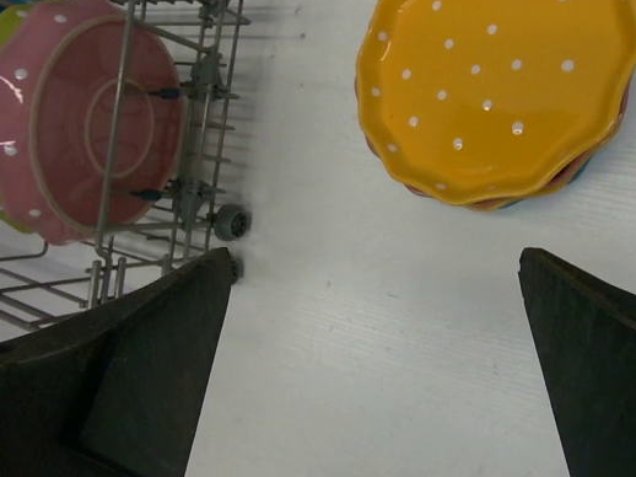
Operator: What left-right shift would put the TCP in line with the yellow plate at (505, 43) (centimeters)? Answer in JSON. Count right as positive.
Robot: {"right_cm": 8.3}
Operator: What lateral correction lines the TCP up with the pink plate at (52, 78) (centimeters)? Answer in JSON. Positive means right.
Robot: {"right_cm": -21.0}
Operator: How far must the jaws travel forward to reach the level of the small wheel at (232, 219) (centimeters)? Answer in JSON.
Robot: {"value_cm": 19.1}
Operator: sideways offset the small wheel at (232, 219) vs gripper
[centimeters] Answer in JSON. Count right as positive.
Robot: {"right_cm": -13.1}
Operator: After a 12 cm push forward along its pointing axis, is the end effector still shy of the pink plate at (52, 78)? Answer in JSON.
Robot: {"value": true}
